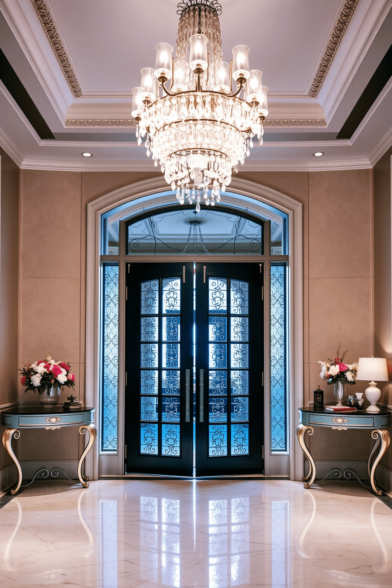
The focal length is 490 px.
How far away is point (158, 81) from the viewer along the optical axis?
3.19 meters

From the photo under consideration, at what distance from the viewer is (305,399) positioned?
5.59m

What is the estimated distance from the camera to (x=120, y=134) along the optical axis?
5.10 metres

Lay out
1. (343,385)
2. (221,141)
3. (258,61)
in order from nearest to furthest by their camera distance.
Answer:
(221,141)
(258,61)
(343,385)

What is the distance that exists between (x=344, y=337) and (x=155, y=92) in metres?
3.53

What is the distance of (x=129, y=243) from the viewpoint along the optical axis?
602 centimetres

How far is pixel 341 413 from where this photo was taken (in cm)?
497

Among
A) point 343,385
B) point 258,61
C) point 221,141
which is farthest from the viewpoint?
point 343,385

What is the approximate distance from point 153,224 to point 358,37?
3.16m

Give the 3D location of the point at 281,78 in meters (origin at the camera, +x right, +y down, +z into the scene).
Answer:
(0.79, -1.98, 4.53)

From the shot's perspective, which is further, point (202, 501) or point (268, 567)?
point (202, 501)

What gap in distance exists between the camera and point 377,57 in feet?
12.2

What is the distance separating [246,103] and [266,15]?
0.91 meters

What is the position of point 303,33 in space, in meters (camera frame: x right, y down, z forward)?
(0.85, -2.06, 3.91)

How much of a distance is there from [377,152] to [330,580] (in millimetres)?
4218

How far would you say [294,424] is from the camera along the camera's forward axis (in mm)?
5578

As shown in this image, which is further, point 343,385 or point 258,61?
point 343,385

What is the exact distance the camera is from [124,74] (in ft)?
14.7

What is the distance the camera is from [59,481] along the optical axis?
17.8 ft

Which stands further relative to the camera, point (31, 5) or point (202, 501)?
point (202, 501)

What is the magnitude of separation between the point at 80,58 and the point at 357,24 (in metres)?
2.27

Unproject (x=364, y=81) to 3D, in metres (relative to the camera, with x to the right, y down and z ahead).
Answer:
(1.39, -1.76, 4.06)

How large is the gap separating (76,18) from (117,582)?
3971 millimetres
